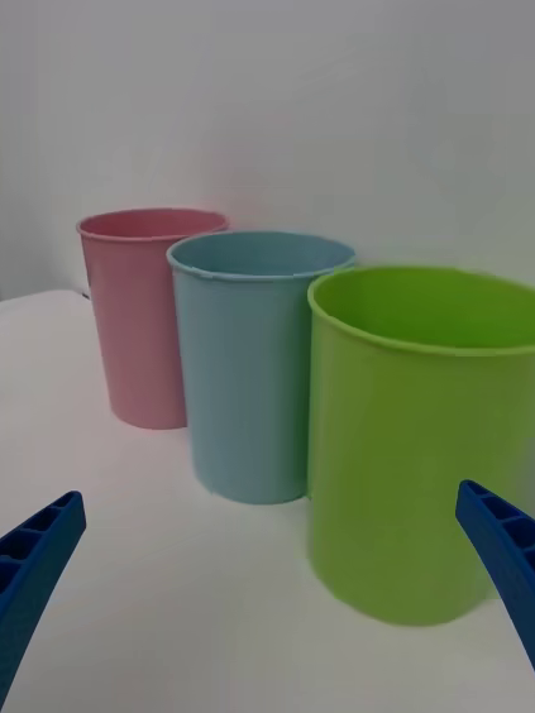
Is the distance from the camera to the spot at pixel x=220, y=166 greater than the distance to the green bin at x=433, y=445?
Yes

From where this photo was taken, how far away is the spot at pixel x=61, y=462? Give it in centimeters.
52.0 centimeters

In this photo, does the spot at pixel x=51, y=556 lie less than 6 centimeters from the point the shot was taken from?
No

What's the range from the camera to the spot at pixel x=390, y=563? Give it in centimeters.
33.4 centimeters

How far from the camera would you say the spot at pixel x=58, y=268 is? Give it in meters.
1.030 meters

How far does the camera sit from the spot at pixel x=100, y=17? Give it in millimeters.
657 millimeters

